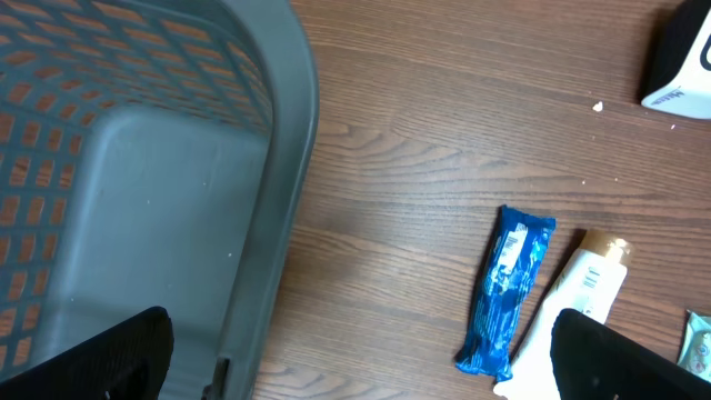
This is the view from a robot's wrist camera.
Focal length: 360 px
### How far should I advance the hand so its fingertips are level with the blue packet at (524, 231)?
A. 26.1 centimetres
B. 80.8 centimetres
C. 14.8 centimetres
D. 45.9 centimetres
A

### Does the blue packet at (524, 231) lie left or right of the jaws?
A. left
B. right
B

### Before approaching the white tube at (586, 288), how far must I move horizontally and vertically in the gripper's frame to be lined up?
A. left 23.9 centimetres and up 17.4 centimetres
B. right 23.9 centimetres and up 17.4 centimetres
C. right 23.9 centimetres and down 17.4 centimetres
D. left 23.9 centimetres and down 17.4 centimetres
C

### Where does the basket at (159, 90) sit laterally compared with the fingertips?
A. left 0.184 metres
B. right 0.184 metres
A

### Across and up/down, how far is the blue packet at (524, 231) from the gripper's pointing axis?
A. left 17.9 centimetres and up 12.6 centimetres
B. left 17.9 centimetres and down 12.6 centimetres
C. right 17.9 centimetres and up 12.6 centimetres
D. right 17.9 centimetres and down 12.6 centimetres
D

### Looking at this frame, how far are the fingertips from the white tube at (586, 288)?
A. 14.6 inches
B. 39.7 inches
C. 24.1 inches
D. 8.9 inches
A

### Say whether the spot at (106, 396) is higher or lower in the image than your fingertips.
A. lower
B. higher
A

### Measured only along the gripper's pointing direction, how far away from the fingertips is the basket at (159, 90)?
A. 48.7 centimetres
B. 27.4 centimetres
B

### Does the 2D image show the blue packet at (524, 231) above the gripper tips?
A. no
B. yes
B

